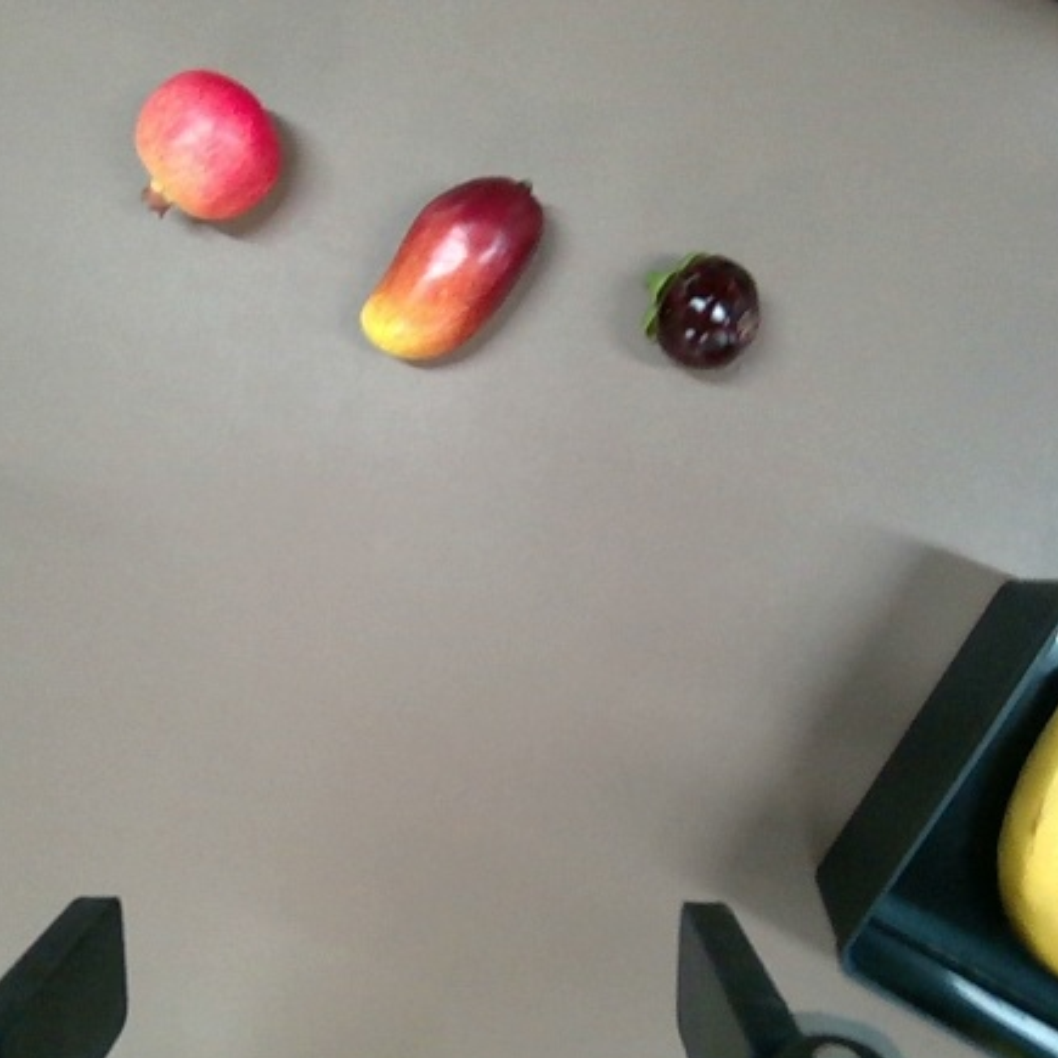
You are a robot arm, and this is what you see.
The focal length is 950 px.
(1) When the box at pixel <940, 784> is moved to the pomegranate, does it go right or left in the photo?
Solution: left
(2) For moving the box at pixel <940, 784> to the pomegranate, state the direction in the image: up or down.
Solution: up
(3) Is the pomegranate more than 20 centimeters in width? Answer yes or no.
Solution: no
